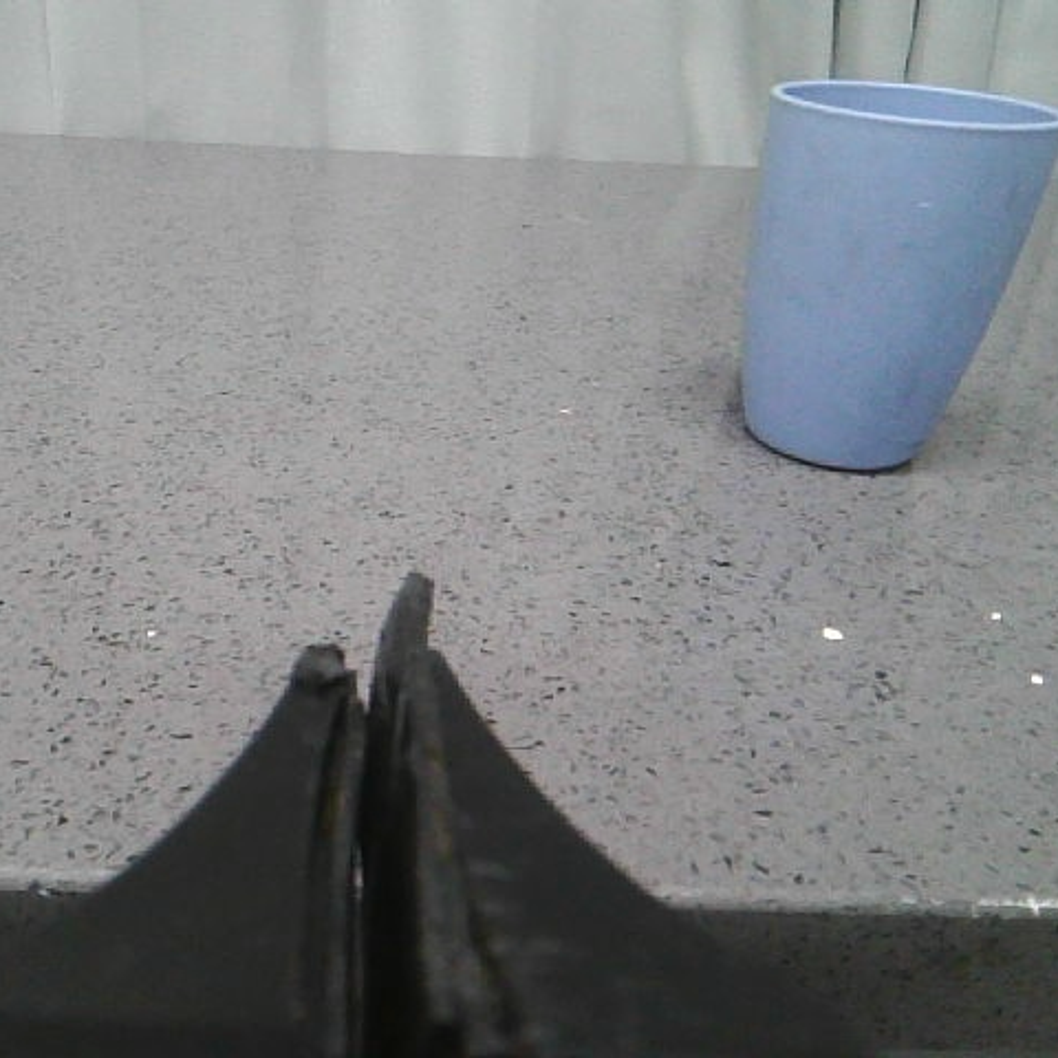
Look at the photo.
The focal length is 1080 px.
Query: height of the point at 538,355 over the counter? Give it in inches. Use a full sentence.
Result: Measured up from the counter, the point at 538,355 is at 0.0 in.
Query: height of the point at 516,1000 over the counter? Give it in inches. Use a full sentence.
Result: Measured up from the counter, the point at 516,1000 is at 3.8 in.
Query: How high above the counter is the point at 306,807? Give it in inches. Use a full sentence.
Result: Relative to the counter, the height of the point at 306,807 is 3.5 in.
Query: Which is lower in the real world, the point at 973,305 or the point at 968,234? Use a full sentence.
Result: The one that's lower is the point at 973,305.
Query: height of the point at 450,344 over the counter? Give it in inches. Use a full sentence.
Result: Measured up from the counter, the point at 450,344 is at 0.0 in.
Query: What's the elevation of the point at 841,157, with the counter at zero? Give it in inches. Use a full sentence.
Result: The point at 841,157 is 3.7 in above the counter.
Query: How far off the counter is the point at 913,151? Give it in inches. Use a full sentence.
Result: The point at 913,151 is 3.9 in above the counter.
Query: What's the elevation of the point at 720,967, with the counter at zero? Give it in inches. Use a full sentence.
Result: Relative to the counter, the height of the point at 720,967 is 3.7 in.
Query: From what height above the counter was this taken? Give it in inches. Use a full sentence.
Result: The lens's height over the counter is 5.9 in.
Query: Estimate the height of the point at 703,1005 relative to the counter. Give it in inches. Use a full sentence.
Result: The point at 703,1005 is 3.8 in above the counter.
